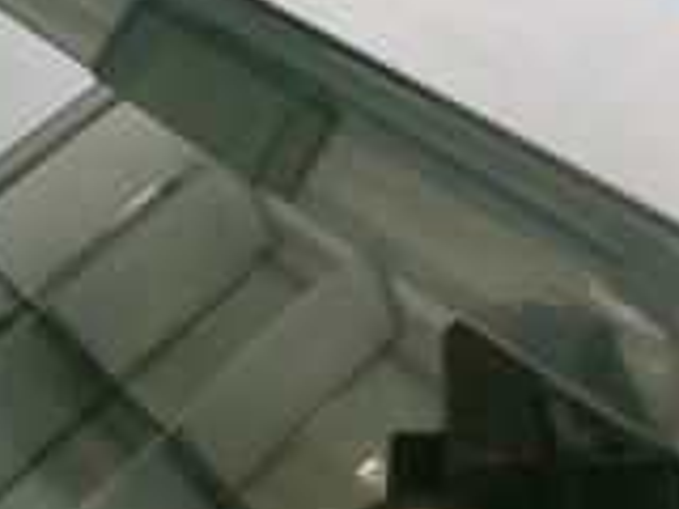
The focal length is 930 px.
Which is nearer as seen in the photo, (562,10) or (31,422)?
(31,422)

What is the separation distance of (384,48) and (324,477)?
154 millimetres

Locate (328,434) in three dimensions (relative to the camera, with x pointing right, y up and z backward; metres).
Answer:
(-0.002, -0.045, -0.230)

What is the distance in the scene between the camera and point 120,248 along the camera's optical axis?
0.743 ft

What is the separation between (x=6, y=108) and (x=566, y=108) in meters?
0.188

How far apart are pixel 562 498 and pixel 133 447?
183 millimetres

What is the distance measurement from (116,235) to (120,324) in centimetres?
5.4

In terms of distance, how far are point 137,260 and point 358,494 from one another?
78 mm

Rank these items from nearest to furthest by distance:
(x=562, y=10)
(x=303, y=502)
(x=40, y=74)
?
1. (x=303, y=502)
2. (x=562, y=10)
3. (x=40, y=74)

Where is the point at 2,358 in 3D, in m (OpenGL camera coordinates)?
(-0.076, -0.024, -0.217)

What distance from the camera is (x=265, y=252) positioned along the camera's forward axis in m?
0.265

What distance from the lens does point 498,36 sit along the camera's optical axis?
12.15 inches

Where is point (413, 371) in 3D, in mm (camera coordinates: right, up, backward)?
(20, -30, -236)

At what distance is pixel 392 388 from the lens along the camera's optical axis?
234 millimetres

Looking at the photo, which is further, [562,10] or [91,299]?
[562,10]

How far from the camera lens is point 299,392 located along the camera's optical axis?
0.220 m

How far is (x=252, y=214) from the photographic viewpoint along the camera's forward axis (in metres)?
0.253

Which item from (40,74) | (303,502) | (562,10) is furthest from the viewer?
(40,74)

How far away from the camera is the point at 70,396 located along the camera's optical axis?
0.239 meters

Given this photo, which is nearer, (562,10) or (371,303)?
(371,303)

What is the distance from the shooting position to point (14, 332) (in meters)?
0.216

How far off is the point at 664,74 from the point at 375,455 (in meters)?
0.153

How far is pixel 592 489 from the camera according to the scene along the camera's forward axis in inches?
2.92
